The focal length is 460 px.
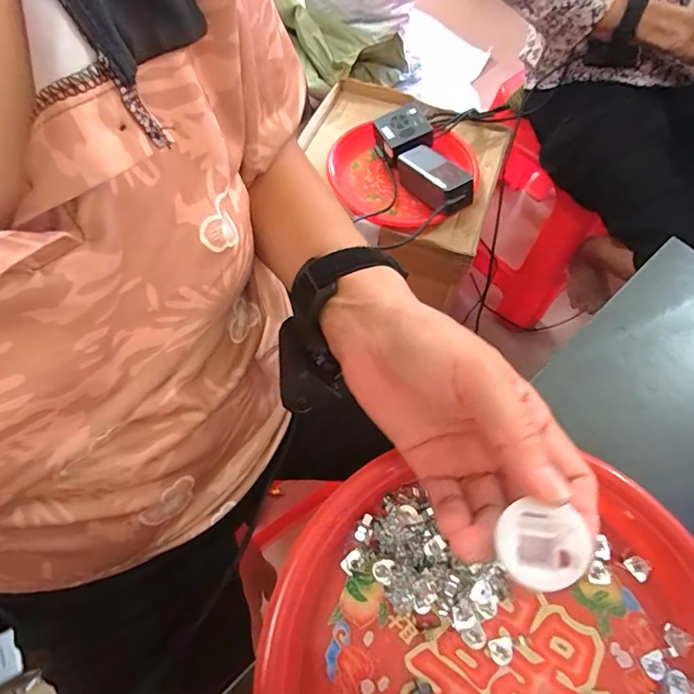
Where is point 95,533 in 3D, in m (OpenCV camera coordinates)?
(-0.155, 0.115, 0.286)

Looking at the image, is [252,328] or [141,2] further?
[252,328]

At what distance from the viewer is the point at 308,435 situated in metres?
0.559

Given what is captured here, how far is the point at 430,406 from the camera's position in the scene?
0.210 meters

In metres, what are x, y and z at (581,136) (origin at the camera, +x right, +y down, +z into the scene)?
(0.378, -0.339, 0.747)

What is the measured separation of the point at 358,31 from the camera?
4.284 ft

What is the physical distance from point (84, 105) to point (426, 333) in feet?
0.510

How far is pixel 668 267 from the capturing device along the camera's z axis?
1.191 feet

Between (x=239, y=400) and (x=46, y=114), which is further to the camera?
(x=239, y=400)

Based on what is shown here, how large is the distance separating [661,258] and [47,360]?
42.1cm

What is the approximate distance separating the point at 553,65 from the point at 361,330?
738 mm

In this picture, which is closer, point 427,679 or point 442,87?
point 427,679

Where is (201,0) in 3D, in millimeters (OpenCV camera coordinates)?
(-66, -157, 210)

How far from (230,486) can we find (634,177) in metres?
0.756

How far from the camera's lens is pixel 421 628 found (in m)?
0.242

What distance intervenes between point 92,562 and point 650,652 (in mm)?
329

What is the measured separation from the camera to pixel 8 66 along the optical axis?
0.156 metres

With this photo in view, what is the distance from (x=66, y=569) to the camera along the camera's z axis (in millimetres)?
296

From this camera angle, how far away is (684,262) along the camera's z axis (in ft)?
1.206

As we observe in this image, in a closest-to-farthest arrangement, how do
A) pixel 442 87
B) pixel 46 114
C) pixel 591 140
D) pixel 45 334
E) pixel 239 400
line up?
pixel 46 114
pixel 45 334
pixel 239 400
pixel 591 140
pixel 442 87

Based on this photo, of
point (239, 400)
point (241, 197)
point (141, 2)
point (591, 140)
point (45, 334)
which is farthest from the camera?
point (591, 140)

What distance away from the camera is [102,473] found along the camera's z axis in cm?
26.4
